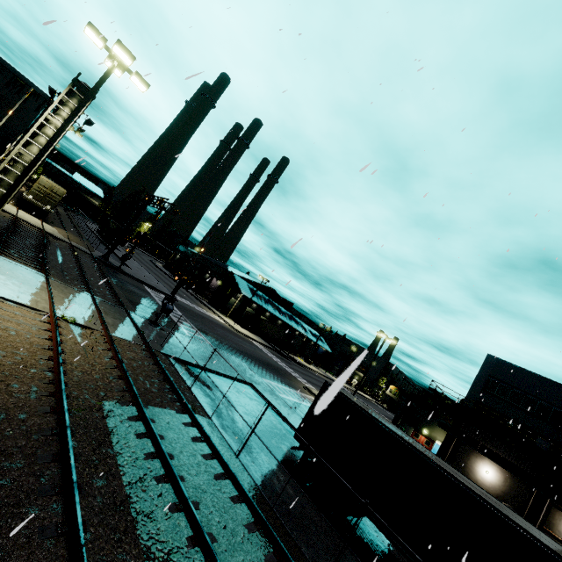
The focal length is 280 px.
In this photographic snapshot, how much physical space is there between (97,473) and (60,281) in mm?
13424

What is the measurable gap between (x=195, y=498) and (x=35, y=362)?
5816mm

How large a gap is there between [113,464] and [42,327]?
6352 millimetres

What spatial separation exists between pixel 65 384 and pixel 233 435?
20.7 feet

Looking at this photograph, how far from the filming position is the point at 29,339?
8859 millimetres

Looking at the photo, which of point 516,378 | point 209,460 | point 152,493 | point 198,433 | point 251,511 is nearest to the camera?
point 152,493

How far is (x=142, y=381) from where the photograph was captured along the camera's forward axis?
10.6 m

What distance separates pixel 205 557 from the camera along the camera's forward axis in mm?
5441

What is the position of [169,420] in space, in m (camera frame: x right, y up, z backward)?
(-3.68, -4.57, -9.23)

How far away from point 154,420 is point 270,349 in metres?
42.3

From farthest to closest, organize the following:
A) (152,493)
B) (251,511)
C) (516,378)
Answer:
(516,378)
(251,511)
(152,493)

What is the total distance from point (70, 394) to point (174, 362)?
7665mm

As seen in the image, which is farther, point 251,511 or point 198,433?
point 198,433

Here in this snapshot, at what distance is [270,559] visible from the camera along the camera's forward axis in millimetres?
6391

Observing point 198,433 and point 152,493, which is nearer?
point 152,493

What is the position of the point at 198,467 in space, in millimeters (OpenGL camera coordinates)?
(-2336, -5253, -7910)

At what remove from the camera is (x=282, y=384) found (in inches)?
1082

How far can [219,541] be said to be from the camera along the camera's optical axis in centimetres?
606

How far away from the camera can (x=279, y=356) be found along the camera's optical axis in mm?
47719

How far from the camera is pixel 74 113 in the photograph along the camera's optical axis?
34.4ft

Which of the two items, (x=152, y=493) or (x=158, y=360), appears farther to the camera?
(x=158, y=360)

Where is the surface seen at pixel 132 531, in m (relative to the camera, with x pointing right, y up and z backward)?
(-2.77, -4.67, -5.23)

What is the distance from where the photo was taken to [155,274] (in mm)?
52094
